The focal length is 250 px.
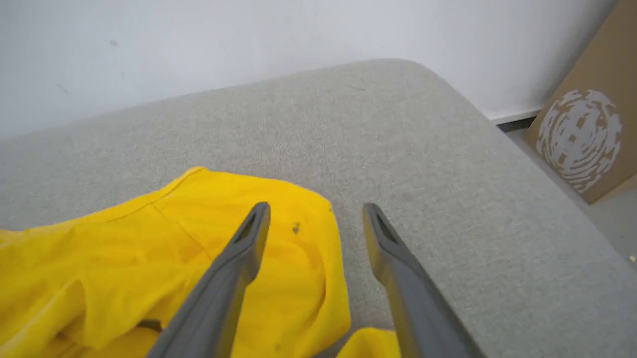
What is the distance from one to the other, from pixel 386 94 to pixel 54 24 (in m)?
0.476

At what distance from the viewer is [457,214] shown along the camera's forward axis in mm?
176

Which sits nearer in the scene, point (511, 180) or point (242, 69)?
point (511, 180)

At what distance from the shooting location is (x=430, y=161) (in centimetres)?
21.2

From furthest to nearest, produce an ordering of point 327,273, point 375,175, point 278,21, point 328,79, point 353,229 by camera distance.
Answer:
point 278,21
point 328,79
point 375,175
point 353,229
point 327,273

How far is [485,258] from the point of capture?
15.3 centimetres

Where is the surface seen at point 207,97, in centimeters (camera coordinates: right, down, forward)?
(-14.0, -10.4, 31.4)

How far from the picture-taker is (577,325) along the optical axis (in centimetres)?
12.3

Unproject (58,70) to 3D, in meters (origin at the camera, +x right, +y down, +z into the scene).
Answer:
(-0.416, -0.175, 0.373)

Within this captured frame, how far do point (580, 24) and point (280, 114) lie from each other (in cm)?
71.1

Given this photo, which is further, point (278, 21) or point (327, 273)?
point (278, 21)

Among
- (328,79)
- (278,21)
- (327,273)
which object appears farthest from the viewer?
(278,21)

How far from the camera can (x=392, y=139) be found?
23.2 centimetres

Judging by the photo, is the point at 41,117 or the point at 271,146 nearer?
the point at 271,146

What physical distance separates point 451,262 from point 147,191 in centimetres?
23.4

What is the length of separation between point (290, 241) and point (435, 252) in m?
0.094

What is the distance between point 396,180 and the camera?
0.199m

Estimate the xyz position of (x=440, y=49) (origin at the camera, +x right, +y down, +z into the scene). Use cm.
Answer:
(24.9, -25.9, 48.4)

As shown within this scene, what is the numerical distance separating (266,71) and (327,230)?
1.282ft

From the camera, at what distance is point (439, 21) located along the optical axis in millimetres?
441

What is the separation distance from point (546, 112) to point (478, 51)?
27.9 cm

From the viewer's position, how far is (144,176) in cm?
21.5

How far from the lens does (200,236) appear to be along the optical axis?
15.6 cm
